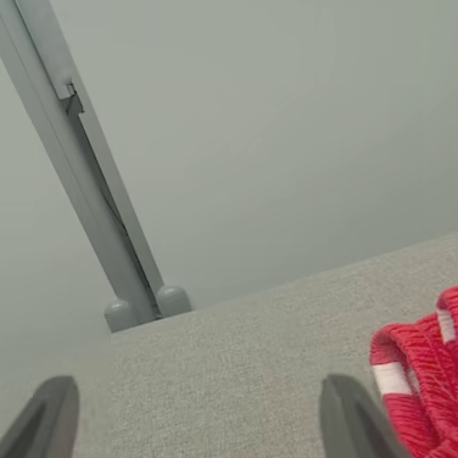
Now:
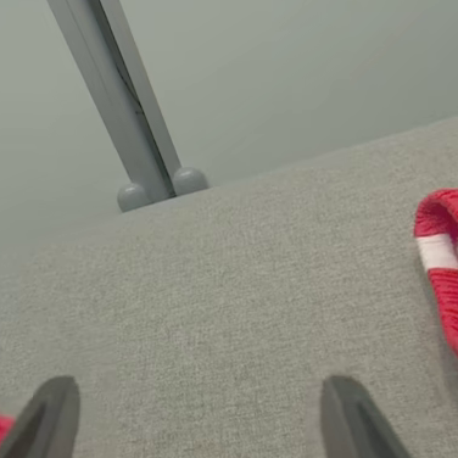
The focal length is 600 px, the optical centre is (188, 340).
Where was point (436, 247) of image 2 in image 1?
[389, 375]
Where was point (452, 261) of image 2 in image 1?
[404, 387]
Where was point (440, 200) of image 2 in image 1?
[389, 334]
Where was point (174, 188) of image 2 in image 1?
[158, 304]
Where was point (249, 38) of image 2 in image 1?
[224, 173]
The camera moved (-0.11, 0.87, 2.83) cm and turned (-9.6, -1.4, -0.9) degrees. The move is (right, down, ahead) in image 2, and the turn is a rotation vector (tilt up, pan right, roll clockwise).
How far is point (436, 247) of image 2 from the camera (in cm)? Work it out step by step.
Match in image 1: (389, 375)
Lens distortion: small
With the camera's turn undone = (389, 375) rotated by (9.6, 1.4, 0.9) degrees = (406, 277)
Disparity in x = 406 − 436 = -30 px
Pixels from centre = 406 − 188 = 218 px
Depth = (focal length × move right − pixels from centre × move ahead) ÷ disparity = (600 × (-0.11) − 218 × 2.83) ÷ (-30) = (-66 − 616.94) ÷ (-30) = -682.94 ÷ (-30) = 22.8 cm
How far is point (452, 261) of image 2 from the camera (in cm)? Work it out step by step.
Match in image 1: (404, 387)
Lens distortion: small
With the camera's turn undone = (404, 387) rotated by (9.6, 1.4, 0.9) degrees = (421, 290)
Disparity in x = 421 − 452 = -31 px
Pixels from centre = 421 − 188 = 233 px
Depth = (focal length × move right − pixels from centre × move ahead) ÷ disparity = (600 × (-0.11) − 233 × 2.83) ÷ (-31) = (-66 − 659.39) ÷ (-31) = -725.39 ÷ (-31) = 23.4 cm
